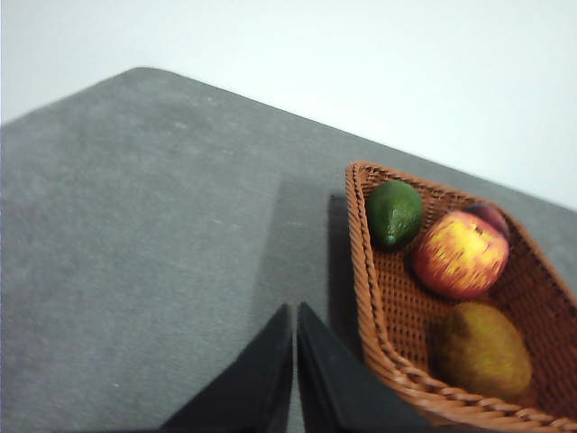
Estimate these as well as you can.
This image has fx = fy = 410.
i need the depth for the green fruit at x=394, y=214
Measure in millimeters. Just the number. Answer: 375
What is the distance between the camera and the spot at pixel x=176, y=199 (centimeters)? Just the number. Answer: 37.9
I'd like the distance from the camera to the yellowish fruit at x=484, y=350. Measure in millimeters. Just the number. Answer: 258
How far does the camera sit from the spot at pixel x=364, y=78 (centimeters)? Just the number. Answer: 67.9
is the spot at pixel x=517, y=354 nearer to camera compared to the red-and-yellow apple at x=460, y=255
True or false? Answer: true
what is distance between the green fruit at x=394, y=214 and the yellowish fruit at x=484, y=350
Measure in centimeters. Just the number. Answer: 14.8
